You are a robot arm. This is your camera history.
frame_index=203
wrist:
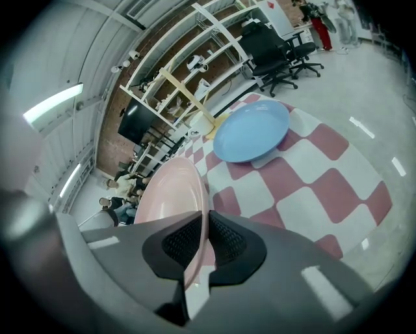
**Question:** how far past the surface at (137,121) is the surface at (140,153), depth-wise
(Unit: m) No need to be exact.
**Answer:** 0.7

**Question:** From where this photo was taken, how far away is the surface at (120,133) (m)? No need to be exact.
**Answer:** 2.0

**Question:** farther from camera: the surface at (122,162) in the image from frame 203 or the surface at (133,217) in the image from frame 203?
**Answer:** surface at (122,162) in the image from frame 203

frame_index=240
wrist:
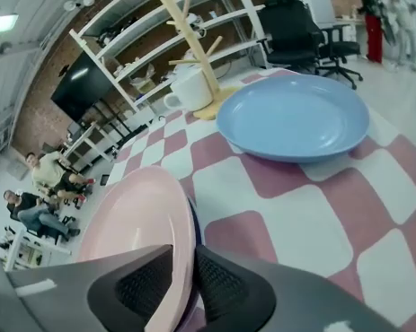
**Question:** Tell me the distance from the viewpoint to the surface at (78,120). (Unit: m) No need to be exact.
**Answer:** 1.7

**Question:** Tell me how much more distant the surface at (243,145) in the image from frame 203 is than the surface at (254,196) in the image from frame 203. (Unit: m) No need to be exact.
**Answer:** 0.1

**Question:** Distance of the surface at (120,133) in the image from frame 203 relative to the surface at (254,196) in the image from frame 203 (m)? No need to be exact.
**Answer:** 3.2

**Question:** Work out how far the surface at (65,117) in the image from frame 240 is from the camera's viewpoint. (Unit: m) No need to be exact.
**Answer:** 1.9

